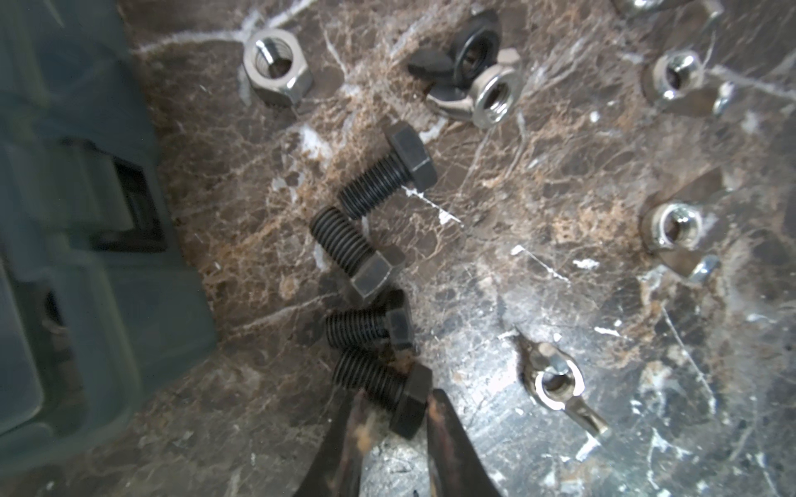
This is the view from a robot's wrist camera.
Query: How wide is the silver nut at (275, 63) from the gripper's point of view?
A. 21 millimeters
B. 37 millimeters
Result: A
Query: Depth reading at the black screw at (407, 164)?
A. 62 millimeters
B. 30 millimeters
C. 43 millimeters
D. 90 millimeters
Result: D
